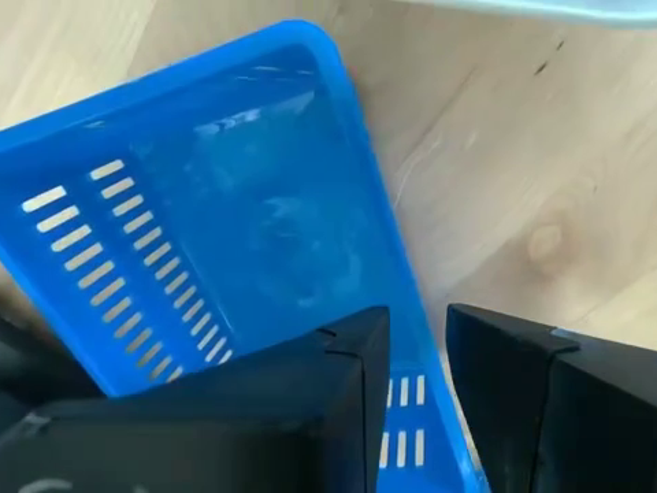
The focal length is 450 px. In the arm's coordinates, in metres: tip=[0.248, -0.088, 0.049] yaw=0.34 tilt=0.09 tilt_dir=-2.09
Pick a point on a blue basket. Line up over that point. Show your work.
Blue basket: at (204, 234)
Spot straight below the gripper: (411, 243)
Offset right in the picture ≈ -0.083 m
Offset up in the picture ≈ -0.003 m
Picture right, in the arm's axes = (cos(yaw), sin(yaw)) = (cos(0.34), sin(0.34)) = (0.943, 0.333)
Picture up, in the arm's axes = (-sin(yaw), cos(yaw)) = (-0.333, 0.943)
Move = offset right · picture right + offset up · picture up = -0.083 · (0.943, 0.333) + (-0.003) · (-0.333, 0.943) = (-0.077, -0.030) m
Target = tip + move = (0.248, -0.088) + (-0.077, -0.030) = (0.171, -0.118) m
Distance to move = √((-0.077)² + (-0.030)²) = 0.083 m
Lined up before the move (within 0.02 m)? 0.083 ≥ 0.02, so no
